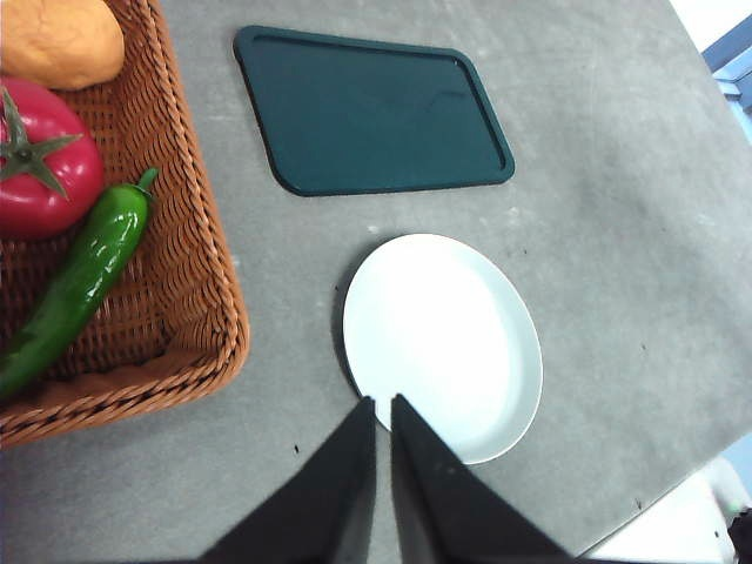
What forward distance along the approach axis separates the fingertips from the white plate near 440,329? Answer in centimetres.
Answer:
29.8
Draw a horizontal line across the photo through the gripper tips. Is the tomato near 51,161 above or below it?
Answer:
above
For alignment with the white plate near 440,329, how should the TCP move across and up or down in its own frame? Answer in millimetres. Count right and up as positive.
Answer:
[45, -121]
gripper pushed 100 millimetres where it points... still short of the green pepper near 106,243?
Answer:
yep
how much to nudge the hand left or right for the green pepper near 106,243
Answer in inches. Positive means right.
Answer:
-6.3
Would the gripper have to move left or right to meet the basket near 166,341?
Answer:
left
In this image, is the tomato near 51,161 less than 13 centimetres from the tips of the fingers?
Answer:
nope
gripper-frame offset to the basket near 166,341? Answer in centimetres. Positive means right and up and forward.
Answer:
[-13.7, -8.0, 19.4]
